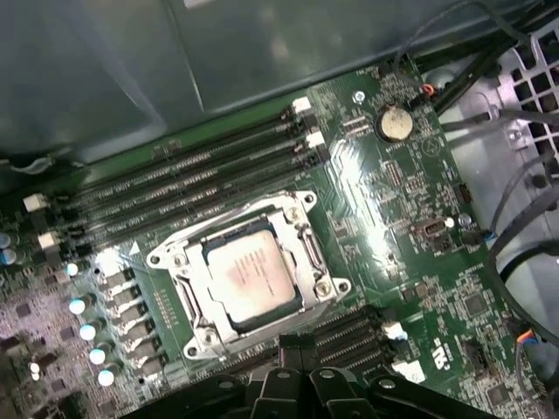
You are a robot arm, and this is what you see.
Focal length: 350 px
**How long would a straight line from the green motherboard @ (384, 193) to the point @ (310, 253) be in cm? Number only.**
5.9

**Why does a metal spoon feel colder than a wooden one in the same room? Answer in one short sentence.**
Metal conducts heat away from your hand faster than wood does.

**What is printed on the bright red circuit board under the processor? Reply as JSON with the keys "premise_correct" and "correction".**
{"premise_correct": false, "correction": "The circuit board under the processor is green, not red."}

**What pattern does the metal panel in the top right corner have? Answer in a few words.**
A grid of holes

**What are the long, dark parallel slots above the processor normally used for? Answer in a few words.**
Holding memory modules

